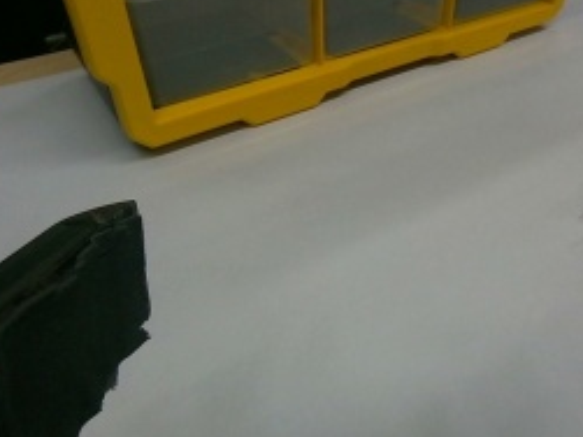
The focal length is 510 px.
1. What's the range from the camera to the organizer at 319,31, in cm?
33.1 centimetres
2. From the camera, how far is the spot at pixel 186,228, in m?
0.268 metres
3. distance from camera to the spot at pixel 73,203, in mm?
288 millimetres
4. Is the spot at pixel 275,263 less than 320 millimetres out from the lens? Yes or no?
yes
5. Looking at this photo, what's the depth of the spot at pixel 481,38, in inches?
15.7 inches
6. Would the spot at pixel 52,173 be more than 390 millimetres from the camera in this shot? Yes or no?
no
